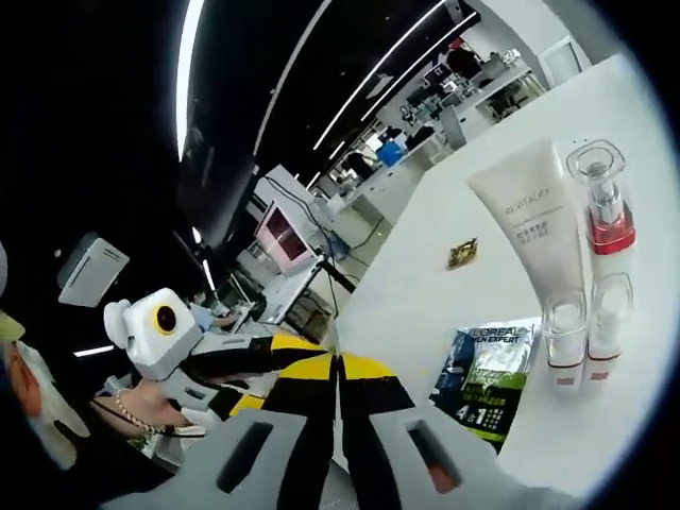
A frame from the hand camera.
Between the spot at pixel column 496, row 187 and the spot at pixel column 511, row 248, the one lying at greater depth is the spot at pixel column 511, row 248.
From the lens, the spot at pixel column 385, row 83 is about 4.348 meters away.
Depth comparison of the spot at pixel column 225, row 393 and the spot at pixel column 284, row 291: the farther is the spot at pixel column 284, row 291.
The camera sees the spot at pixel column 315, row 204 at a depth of 4.022 meters.
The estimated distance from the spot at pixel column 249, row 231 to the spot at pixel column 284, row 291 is 4.786 meters.
